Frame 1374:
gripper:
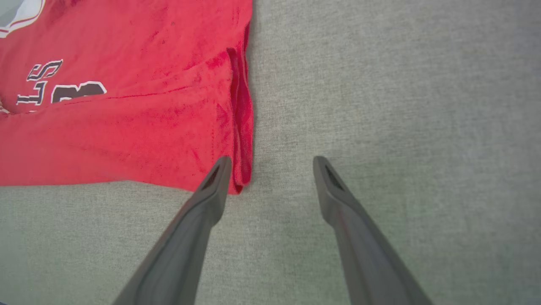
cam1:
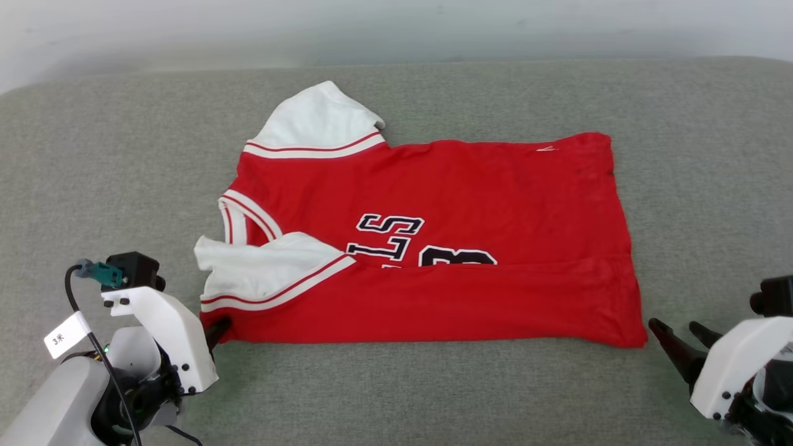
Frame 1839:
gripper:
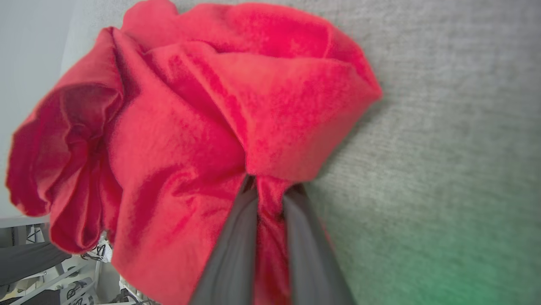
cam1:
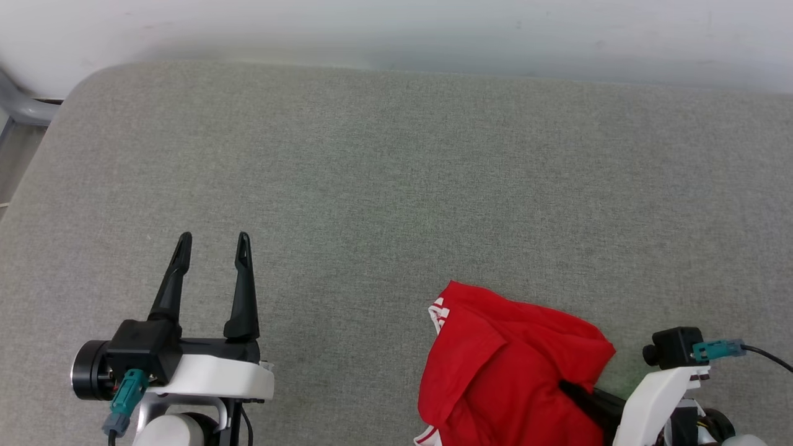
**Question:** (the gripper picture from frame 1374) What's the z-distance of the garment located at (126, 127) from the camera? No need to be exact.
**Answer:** 17 cm

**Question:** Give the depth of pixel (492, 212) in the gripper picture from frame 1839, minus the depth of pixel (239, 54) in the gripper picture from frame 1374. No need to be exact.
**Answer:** -9 cm

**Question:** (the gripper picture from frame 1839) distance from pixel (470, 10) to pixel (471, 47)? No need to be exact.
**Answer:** 1 cm

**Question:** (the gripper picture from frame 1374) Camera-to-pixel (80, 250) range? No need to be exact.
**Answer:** 17 cm

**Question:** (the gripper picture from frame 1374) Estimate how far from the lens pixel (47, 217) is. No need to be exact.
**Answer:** 19 cm

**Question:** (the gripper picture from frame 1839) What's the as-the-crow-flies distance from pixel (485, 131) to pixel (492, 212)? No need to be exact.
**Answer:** 2 cm

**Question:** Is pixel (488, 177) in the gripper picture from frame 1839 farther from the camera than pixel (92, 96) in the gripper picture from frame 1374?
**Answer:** No

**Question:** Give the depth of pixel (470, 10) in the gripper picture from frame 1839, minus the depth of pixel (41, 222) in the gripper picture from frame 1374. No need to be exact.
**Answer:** -14 cm

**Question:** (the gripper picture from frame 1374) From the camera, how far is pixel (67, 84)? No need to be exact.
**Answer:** 20 cm

